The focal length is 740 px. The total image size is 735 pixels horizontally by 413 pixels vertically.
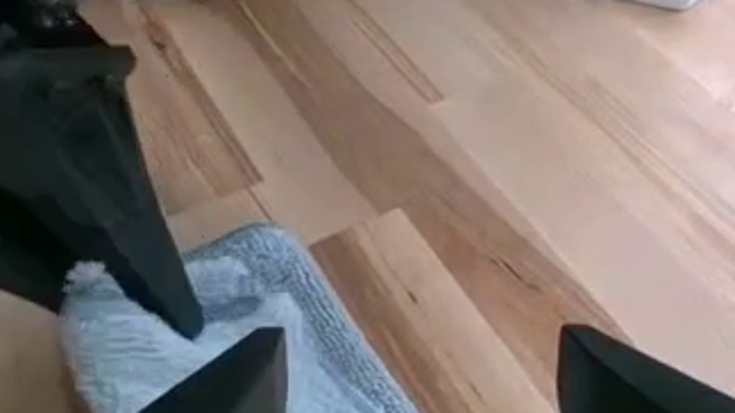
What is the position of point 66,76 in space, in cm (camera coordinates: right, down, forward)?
(-7.5, -3.2, 18.2)

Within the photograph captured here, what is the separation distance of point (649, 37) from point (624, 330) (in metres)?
0.19

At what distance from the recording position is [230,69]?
1.191 ft

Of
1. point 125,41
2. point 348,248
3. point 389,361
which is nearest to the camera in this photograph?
point 389,361

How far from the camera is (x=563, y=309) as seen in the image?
282 mm

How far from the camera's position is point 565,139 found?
0.34m

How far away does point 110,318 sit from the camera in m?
0.21

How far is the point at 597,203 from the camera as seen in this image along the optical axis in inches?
12.54

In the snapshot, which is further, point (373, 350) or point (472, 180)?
point (472, 180)

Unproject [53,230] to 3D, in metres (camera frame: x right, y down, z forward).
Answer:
(-0.081, 0.006, 0.188)

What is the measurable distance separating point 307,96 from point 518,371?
0.545ft

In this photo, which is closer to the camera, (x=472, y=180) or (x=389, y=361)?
(x=389, y=361)

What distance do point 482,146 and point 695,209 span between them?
0.10 meters

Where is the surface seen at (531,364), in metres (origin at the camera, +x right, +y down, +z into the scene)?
(0.060, 0.058, 0.266)

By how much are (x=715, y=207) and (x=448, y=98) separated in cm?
13.0

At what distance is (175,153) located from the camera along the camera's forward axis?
0.33m

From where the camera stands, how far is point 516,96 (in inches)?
14.20

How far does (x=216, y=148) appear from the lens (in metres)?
0.33

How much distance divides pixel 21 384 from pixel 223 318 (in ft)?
0.26

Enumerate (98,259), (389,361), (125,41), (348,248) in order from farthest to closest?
(125,41)
(348,248)
(389,361)
(98,259)

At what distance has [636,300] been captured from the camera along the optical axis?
287mm

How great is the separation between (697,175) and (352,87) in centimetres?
16.5

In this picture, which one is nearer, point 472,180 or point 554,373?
point 554,373
